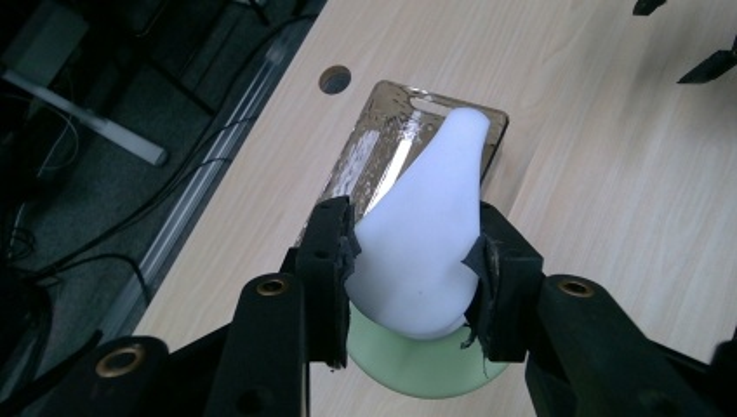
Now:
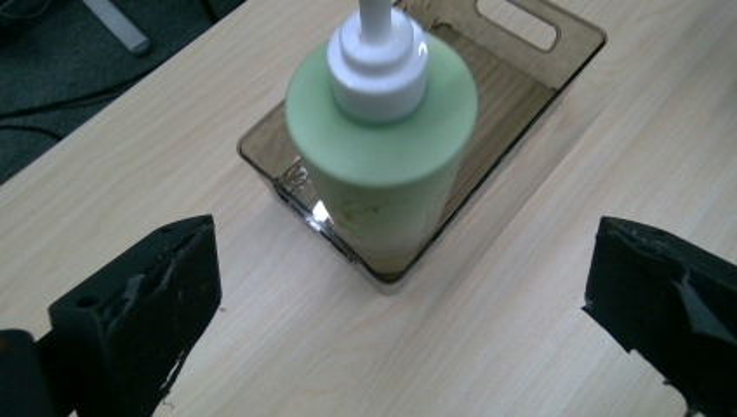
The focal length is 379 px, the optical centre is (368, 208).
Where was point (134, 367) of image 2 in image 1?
on the gripper
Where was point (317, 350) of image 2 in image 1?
[378, 401]
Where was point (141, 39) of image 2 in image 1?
[159, 151]
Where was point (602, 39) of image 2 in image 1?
[505, 118]
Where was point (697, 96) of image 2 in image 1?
[606, 113]
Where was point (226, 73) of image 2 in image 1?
[248, 209]
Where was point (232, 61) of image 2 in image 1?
[249, 198]
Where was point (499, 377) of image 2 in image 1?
[511, 385]
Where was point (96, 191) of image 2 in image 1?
[190, 329]
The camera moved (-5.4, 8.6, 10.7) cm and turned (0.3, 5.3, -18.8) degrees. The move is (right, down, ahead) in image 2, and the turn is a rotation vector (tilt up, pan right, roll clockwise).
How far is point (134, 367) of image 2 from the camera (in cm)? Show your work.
Same point in image 1: it moves with the camera, so can't triangulate
Estimated depth: about 6.1 cm
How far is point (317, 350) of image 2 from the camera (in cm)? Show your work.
Same point in image 1: (378, 401)
Lens distortion: small
Without the rotation = (378, 401) rotated by (-0.3, -5.3, 18.8) degrees = (280, 392)
Parallax in y = 392 - 350 = 42 px
Pixels from centre = 392 - 208 = 184 px
Depth = (focal length * move down - pixels from centre * move ahead) / parallax = (379 * 8.6 - 184 * 10.7) / 42 = (3259.4 - 1968.8) / 42 = 1290.6 / 42 = 30.7 cm
